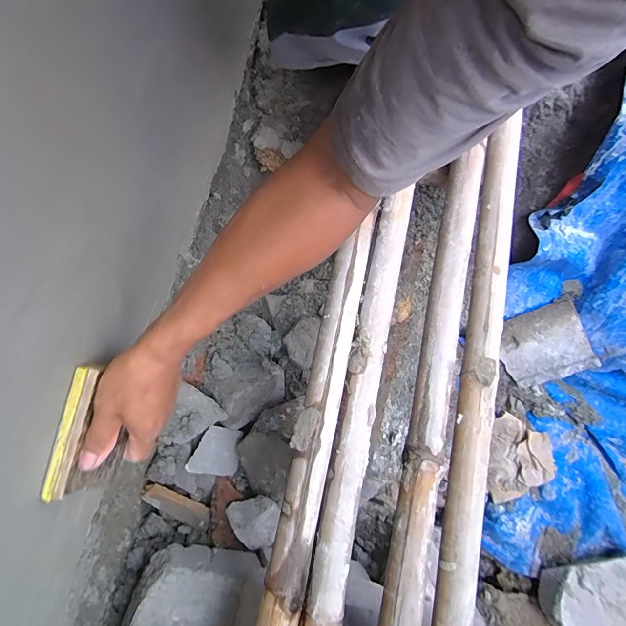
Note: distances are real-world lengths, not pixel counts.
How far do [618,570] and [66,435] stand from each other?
100.7cm

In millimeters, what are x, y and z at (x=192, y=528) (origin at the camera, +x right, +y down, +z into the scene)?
(-209, 373, 649)

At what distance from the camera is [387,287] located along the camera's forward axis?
499mm

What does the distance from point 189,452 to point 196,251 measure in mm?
336

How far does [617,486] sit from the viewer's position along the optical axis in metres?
0.782

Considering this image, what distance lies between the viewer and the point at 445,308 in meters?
0.489

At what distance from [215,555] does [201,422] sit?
0.207 meters

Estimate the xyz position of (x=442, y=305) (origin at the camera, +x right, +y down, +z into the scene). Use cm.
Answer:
(16.9, -0.9, 49.1)

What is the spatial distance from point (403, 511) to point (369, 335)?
211 mm

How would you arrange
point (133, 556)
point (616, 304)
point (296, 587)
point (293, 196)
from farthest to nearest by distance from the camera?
1. point (616, 304)
2. point (133, 556)
3. point (296, 587)
4. point (293, 196)

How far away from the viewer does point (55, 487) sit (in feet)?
1.000

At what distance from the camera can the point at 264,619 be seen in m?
0.397

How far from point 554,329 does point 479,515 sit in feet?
1.595

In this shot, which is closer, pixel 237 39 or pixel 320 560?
pixel 320 560

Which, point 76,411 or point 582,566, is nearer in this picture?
point 76,411

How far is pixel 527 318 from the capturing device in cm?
77.1

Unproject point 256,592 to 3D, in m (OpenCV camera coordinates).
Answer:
(-0.079, 0.387, 0.519)

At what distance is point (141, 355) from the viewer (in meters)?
0.310

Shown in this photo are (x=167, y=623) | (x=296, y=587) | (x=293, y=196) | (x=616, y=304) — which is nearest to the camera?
(x=293, y=196)

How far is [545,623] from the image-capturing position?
72.5cm

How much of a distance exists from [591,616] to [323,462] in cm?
69.6

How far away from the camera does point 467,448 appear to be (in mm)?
447

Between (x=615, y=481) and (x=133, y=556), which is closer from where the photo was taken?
(x=133, y=556)
